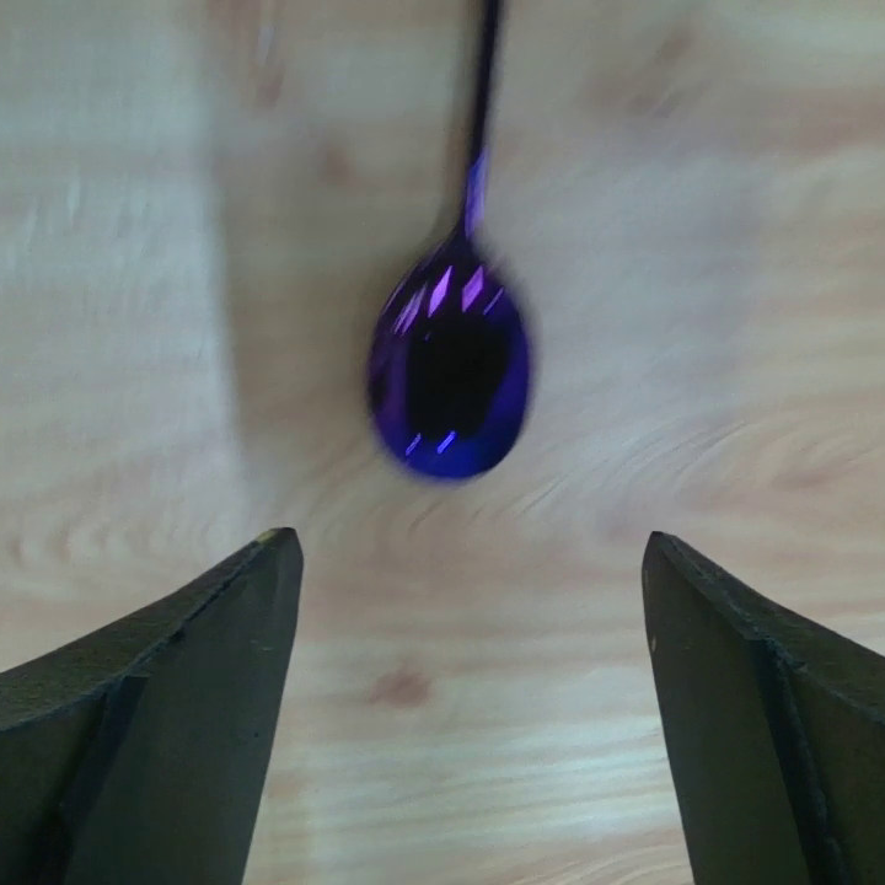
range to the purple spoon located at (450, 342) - 0.182 m
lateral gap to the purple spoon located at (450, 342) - left: 0.006 m
